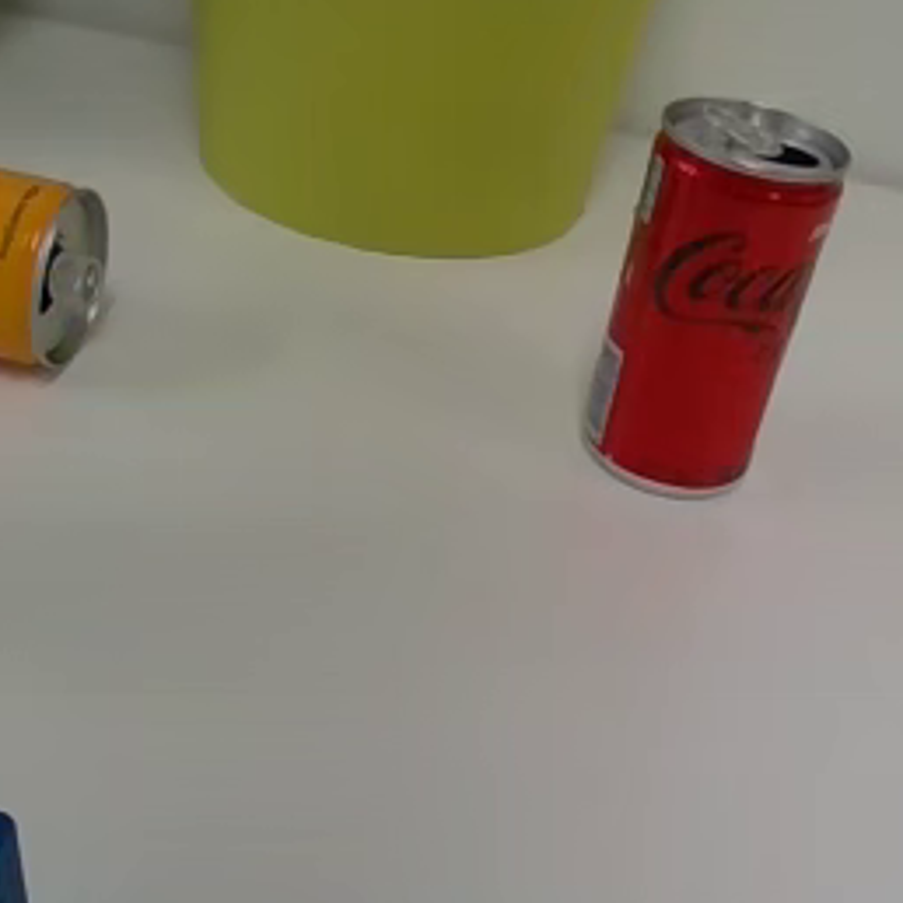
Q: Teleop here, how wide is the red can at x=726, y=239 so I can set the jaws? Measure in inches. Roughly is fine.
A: 2 inches
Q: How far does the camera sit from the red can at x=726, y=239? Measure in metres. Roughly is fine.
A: 0.35 metres
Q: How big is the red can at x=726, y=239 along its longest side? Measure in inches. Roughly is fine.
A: 4 inches
